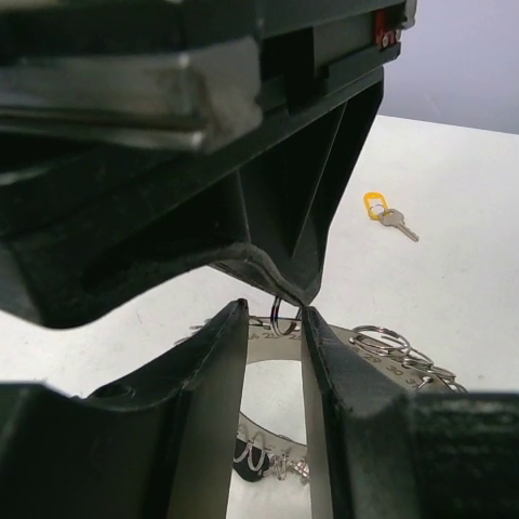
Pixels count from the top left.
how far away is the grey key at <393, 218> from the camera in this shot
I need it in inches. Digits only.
17.7
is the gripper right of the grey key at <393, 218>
No
